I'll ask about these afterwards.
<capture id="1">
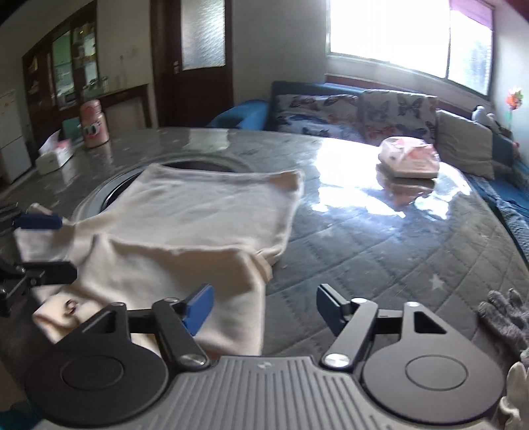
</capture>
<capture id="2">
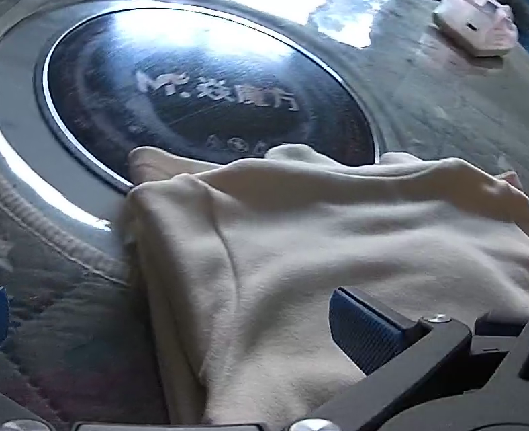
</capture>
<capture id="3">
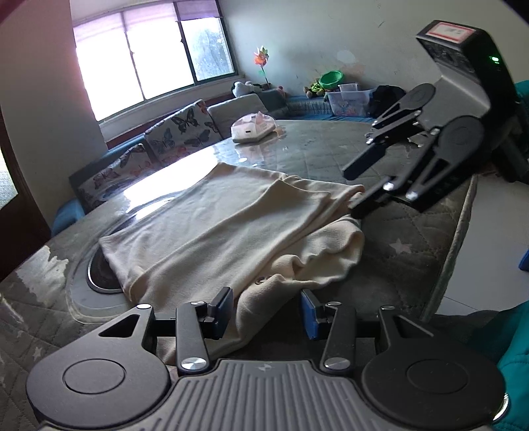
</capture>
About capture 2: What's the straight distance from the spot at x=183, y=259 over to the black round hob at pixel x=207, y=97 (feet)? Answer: 0.5 ft.
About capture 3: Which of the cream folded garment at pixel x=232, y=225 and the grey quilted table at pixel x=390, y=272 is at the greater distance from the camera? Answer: The cream folded garment.
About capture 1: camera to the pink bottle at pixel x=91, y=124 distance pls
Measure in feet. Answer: 1.9 ft.
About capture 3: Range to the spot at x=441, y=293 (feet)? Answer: 0.5 ft.
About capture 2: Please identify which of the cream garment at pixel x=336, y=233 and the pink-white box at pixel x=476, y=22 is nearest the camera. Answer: The cream garment.
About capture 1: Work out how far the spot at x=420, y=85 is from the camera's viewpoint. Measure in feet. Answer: 6.2 ft.
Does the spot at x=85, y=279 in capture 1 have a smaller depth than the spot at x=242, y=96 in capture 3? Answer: Yep.
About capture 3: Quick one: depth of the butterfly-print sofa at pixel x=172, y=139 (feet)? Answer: 5.9 ft.
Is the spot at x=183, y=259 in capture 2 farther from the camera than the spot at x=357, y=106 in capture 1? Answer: Nope.
